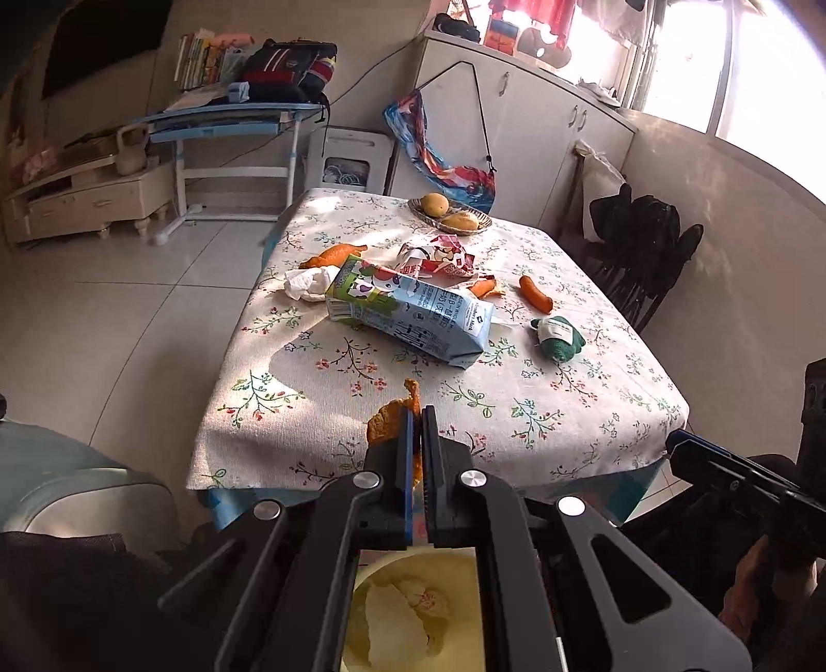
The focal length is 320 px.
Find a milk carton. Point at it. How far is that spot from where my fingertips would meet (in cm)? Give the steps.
Where the fingertips would meet: pixel (410, 419), depth: about 13.1 cm
Milk carton: pixel (413, 310), depth: about 22.4 cm
Forward = object depth - fingertip depth = 22.4 - 13.1 = 9.3 cm
Right of the fingertips: about 0.2 cm
Down from the fingertips: about -5.2 cm
Total distance = sqrt(forward^2 + right^2 + down^2) = sqrt(9.3^2 + 0.2^2 + (-5.2)^2) = 10.7 cm
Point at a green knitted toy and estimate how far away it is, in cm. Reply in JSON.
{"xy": [558, 339], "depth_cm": 28.3}
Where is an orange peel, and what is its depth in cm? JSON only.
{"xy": [388, 424], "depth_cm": 12.0}
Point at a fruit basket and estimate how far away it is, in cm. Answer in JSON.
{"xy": [449, 217], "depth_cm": 48.0}
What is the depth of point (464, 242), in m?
0.470
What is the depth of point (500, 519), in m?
0.061
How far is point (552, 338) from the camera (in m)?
0.285
